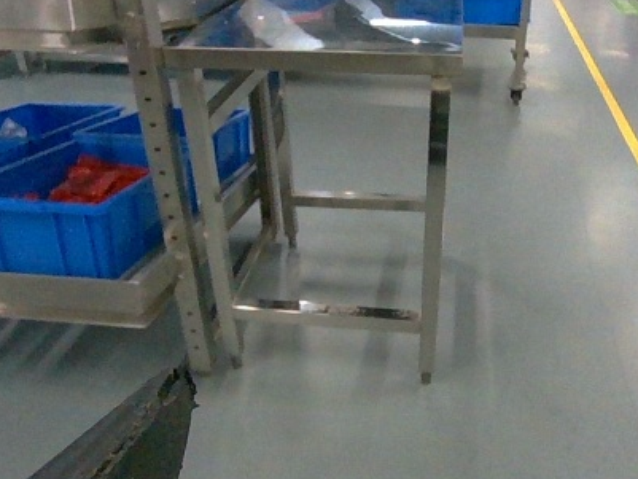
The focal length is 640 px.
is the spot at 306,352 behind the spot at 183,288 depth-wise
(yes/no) yes
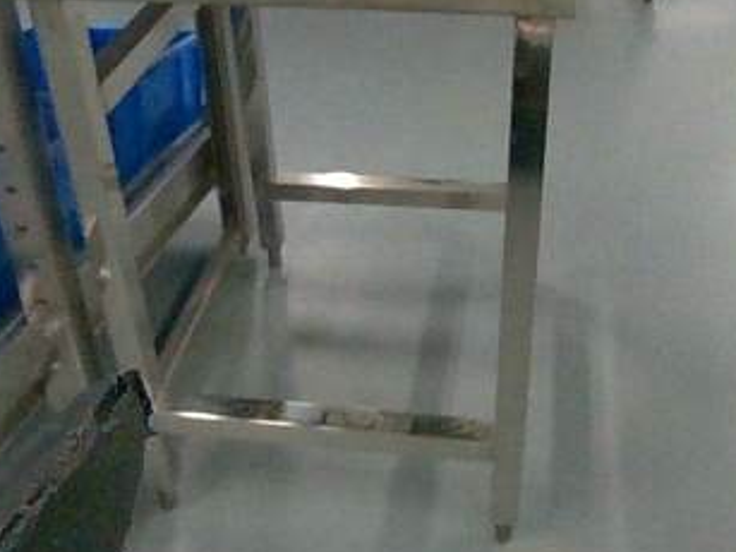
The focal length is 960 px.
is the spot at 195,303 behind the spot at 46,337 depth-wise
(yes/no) yes
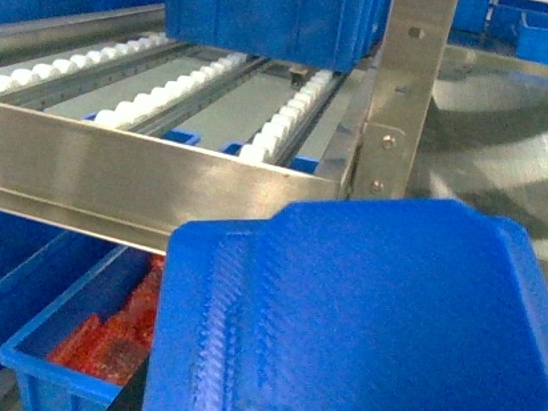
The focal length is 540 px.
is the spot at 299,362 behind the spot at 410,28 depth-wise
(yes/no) no
